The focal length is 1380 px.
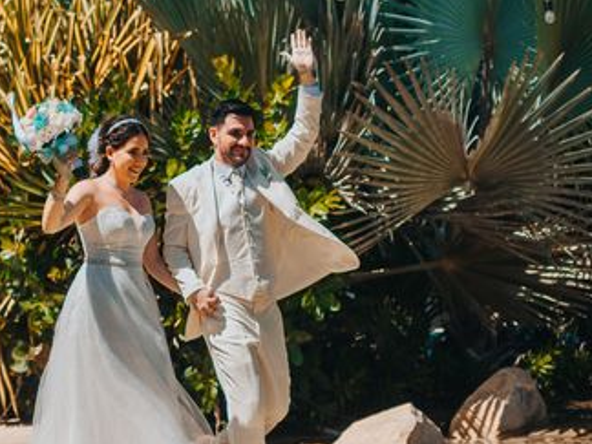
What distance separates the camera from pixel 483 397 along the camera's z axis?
29.0 ft

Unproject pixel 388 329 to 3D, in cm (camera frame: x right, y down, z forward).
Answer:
(65, 76, 974)

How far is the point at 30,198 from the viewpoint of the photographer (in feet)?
29.2

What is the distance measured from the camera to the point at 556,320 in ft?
32.8

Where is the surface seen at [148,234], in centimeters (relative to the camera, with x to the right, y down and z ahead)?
(-65, 6, 603)

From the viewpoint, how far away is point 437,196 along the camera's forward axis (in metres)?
8.43

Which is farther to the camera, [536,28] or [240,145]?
[536,28]

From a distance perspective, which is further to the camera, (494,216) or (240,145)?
(494,216)

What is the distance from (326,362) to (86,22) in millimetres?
2880

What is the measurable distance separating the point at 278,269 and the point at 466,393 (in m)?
4.57

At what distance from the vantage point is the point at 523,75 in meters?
7.86

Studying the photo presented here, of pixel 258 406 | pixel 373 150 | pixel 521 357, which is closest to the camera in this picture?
pixel 258 406

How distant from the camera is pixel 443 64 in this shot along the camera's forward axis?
9.30 meters

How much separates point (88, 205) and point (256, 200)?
73 cm

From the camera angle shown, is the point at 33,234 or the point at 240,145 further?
the point at 33,234

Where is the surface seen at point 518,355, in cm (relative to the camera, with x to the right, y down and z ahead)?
(171, 103, 1067)

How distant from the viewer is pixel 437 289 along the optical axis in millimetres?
9576

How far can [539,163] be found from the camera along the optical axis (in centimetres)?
830

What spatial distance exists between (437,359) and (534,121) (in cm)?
284

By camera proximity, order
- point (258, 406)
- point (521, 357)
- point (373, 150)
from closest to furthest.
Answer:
point (258, 406), point (373, 150), point (521, 357)

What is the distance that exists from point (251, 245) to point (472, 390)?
4907mm

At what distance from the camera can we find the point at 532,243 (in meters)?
8.79

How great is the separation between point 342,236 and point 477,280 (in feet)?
3.47
